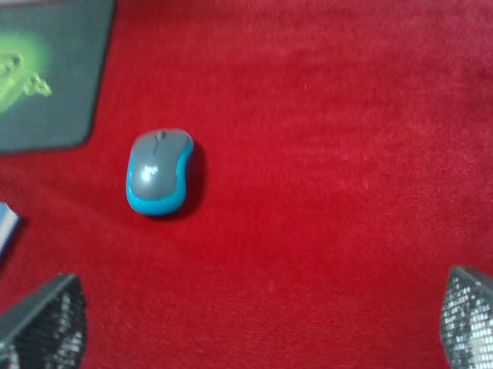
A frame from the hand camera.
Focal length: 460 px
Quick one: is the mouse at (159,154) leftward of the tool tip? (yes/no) Yes
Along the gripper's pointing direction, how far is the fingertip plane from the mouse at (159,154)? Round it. 0.31 metres
